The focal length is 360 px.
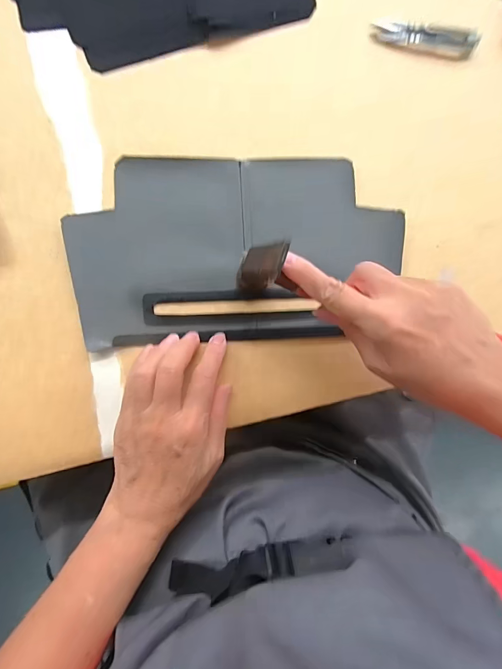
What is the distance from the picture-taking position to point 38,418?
302mm

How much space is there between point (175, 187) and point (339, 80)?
7.30 inches

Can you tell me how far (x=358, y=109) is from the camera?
34.2cm

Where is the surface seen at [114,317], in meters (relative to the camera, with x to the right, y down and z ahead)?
(-0.117, -0.015, 0.312)

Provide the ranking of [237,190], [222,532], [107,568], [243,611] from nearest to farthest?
[243,611] < [107,568] < [222,532] < [237,190]

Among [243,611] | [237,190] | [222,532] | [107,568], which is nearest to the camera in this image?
[243,611]

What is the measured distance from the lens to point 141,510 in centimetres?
27.1

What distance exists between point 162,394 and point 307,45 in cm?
34.5

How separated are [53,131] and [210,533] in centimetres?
36.6

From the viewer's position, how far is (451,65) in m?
0.355

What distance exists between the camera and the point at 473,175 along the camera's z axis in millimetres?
349

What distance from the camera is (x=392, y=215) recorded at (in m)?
0.337

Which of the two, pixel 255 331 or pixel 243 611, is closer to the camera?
pixel 243 611

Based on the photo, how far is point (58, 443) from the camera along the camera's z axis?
30.5 centimetres

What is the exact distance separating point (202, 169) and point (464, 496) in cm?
135.3

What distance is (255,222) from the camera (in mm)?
330

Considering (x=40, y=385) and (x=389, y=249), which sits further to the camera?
(x=389, y=249)

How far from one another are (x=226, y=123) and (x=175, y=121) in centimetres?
4.6

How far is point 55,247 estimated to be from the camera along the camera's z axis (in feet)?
1.026

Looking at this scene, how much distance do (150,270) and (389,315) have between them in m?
0.200

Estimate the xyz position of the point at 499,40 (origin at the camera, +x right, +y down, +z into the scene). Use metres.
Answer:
(0.244, -0.289, 0.357)

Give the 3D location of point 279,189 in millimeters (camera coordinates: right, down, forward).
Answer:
(26, -132, 332)
